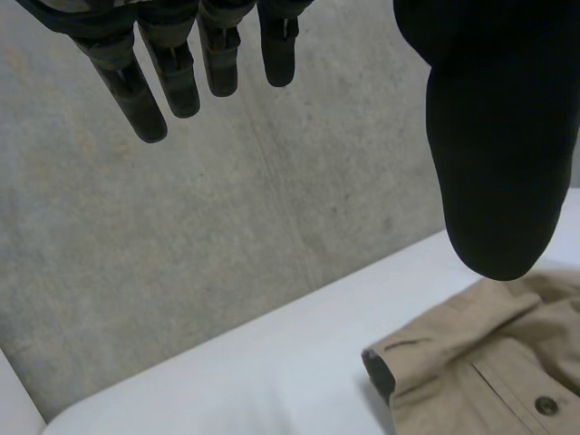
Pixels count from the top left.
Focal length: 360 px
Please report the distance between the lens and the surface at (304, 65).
708 millimetres
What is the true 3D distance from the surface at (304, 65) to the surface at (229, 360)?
580 millimetres
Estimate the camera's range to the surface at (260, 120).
697 millimetres
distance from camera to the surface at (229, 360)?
634 millimetres
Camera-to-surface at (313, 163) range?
740 millimetres
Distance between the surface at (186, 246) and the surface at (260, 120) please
283 millimetres
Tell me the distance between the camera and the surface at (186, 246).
686 millimetres
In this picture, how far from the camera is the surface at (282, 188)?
727 millimetres
